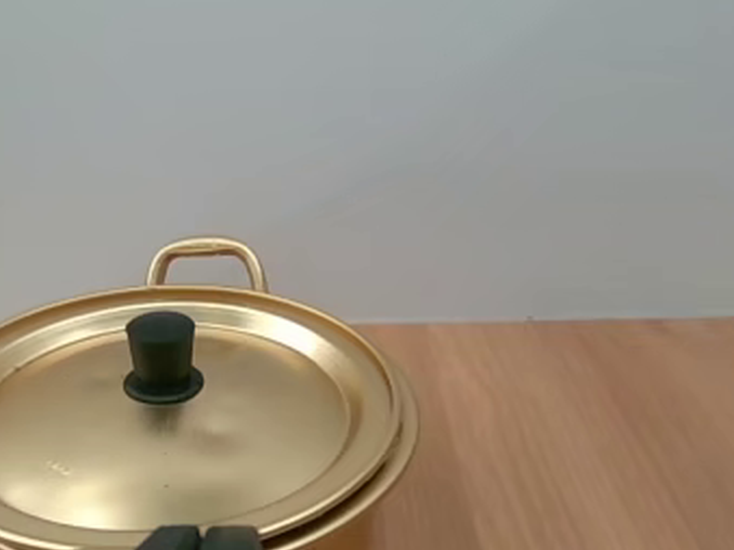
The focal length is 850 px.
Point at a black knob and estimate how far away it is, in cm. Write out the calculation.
Position in the image: (163, 377)
Opposite edges: (163, 312), (163, 403)
Apparent size = 403 - 312 = 91 px
Actual size ≈ 3.1 cm
Distance = focal length · actual size / apparent size = 850 · 3.1 / 91 = 29.0 cm
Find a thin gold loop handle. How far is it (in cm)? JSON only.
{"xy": [191, 247], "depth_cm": 39.4}
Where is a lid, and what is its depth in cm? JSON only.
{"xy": [111, 416], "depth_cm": 28.4}
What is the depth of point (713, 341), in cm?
47.0
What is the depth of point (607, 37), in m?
0.417
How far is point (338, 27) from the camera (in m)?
0.416
